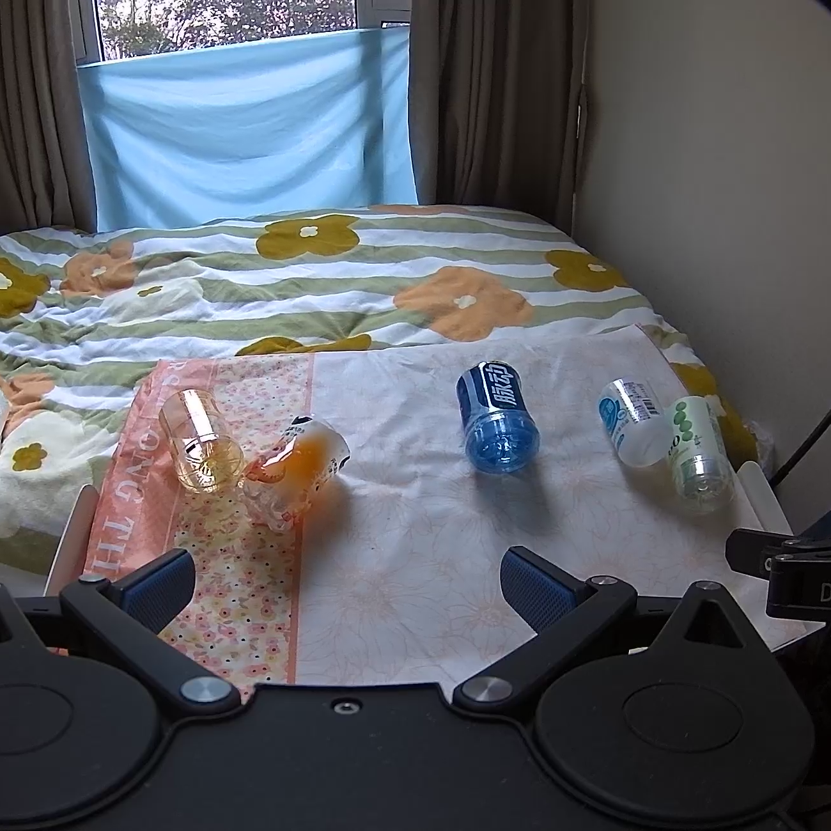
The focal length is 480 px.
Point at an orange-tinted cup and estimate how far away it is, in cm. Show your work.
Pixel: (296, 473)
Endpoints: (251, 515), (333, 429)
Apparent size = √((333 - 251)² + (515 - 429)²) = 119 px
Physical size ≈ 9.3 cm
Depth = focal length · physical size / apparent size = 480 · 9.3 / 119 = 37.5 cm
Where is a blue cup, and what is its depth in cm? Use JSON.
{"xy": [498, 419], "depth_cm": 38.0}
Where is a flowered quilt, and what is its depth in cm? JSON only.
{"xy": [292, 282], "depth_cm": 100.8}
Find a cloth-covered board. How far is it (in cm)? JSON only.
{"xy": [395, 574], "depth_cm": 35.0}
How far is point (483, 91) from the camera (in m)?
1.13
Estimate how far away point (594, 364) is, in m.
0.51
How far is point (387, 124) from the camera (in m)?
1.35
